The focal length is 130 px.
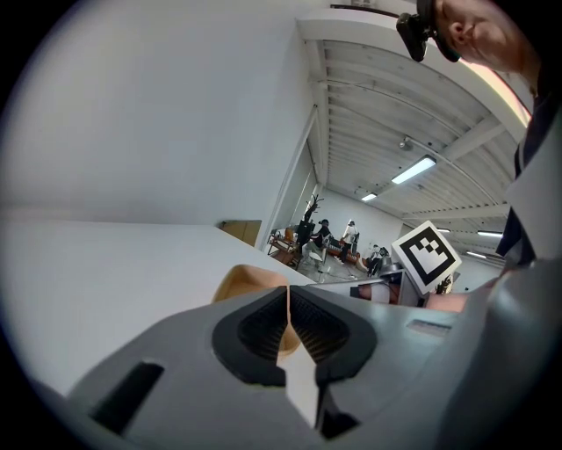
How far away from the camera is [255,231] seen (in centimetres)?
133.2

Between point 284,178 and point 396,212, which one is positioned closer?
point 284,178

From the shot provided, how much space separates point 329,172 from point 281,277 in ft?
14.235

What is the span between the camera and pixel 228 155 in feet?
2.175

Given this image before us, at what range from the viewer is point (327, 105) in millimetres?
1443

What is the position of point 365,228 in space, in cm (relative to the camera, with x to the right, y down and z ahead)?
(283.7, 15.7, 411.9)

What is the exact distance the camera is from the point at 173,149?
0.387 metres

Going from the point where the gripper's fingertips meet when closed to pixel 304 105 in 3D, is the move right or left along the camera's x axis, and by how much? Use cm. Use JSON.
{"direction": "right", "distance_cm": 23.0}

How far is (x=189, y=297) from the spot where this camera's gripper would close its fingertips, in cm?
18.5

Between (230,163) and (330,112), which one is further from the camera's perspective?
(330,112)

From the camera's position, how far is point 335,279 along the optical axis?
3.031 meters

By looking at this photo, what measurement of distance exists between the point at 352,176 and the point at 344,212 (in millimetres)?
1236

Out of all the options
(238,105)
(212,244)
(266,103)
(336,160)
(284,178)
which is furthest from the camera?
(336,160)

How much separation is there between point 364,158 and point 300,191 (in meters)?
1.634

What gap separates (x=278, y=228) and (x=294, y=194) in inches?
32.03

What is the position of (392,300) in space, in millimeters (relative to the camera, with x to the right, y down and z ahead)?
(120, 84, 110)

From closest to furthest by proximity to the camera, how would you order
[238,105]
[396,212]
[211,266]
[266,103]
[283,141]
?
[211,266] < [238,105] < [266,103] < [283,141] < [396,212]

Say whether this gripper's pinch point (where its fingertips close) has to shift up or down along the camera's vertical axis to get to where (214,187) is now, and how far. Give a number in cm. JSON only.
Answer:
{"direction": "up", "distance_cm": 25.8}

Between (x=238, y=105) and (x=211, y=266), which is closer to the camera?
(x=211, y=266)

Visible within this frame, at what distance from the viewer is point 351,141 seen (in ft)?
6.939

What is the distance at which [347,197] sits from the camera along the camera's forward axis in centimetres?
421.1

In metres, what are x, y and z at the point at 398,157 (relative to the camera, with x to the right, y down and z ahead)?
(2.088, -1.213, 1.799)

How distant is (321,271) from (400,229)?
355.5 cm

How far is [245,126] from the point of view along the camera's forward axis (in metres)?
0.667

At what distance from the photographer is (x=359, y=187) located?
3.917m

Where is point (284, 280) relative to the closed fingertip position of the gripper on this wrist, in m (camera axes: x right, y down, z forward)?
(-0.005, 0.056, 0.135)

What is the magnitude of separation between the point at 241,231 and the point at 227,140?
68.2 centimetres
